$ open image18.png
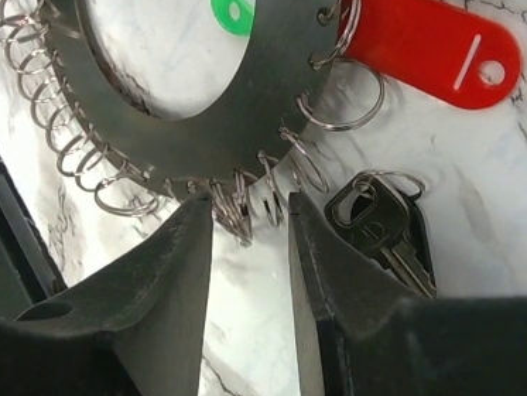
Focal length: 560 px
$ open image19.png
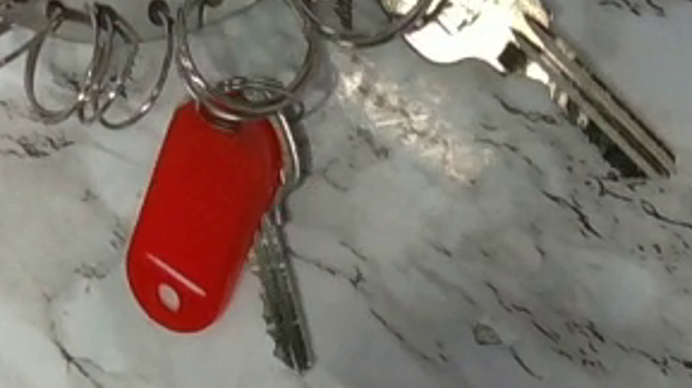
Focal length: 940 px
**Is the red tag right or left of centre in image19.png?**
left

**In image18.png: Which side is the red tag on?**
right

